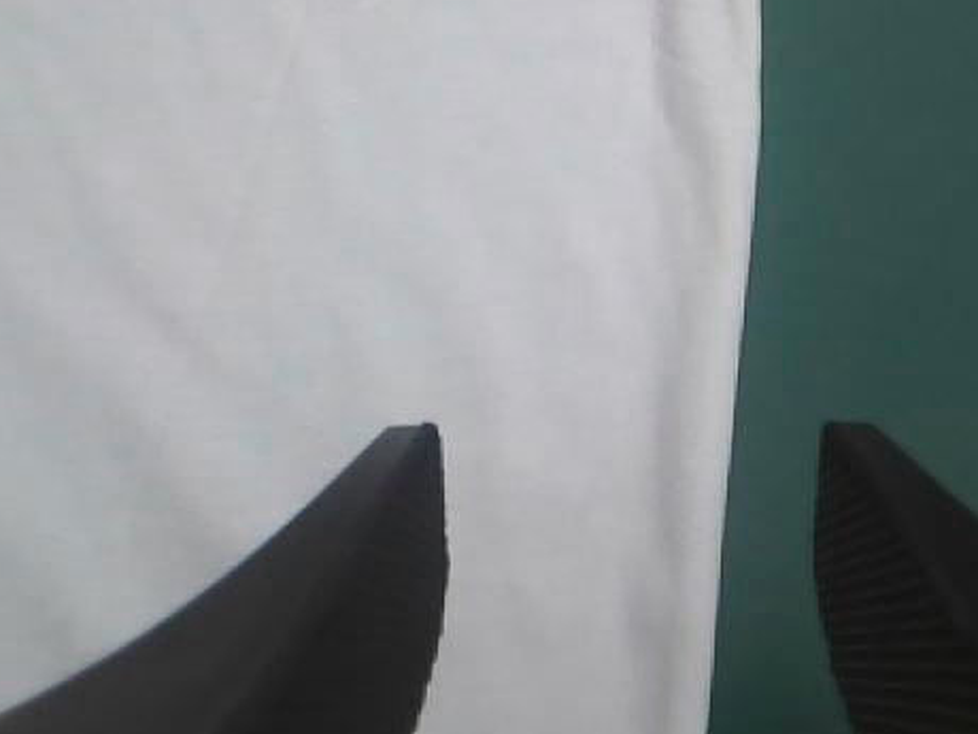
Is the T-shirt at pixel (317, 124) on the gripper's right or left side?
Left

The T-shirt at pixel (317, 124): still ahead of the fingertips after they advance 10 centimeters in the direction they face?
Yes

